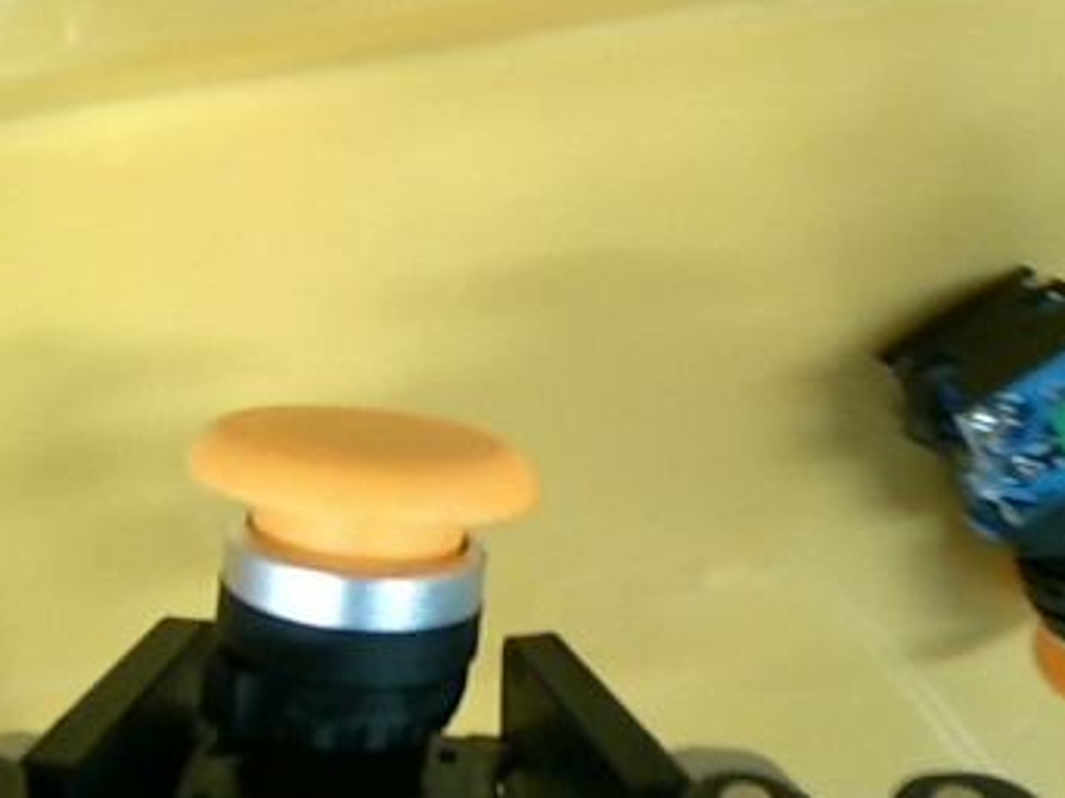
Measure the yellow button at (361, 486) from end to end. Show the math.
Physical span: about 3.9 cm
Edge pixels: (192, 477), (536, 497)
Span in pixels = sqrt((536 - 192)^2 + (497 - 477)^2) = 345 px
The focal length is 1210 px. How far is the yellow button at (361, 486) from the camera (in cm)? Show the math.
Depth = focal length * physical span / span in pixels = 1210 * 3.9 / 345 = 13.7 cm
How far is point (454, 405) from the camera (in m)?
0.213
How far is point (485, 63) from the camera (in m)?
0.197
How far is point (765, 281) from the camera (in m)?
0.216
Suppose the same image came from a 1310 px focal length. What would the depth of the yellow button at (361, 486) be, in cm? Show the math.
Depth = focal length * physical span / span in pixels = 1310 * 3.9 / 345 = 14.8 cm
